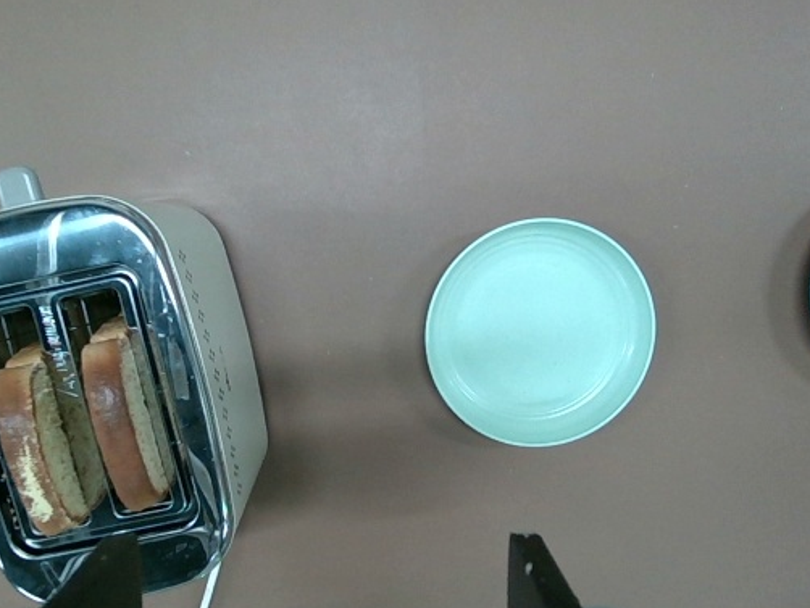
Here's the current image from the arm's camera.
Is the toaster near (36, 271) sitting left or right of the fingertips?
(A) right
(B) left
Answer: (B)
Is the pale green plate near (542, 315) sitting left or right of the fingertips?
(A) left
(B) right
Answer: (B)
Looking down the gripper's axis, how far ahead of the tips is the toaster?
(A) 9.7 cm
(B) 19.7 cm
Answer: (B)
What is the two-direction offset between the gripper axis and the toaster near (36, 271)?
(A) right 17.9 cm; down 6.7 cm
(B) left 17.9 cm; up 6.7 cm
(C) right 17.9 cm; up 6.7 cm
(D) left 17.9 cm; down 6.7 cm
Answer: (B)
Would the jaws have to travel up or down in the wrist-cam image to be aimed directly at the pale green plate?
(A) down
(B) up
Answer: (B)
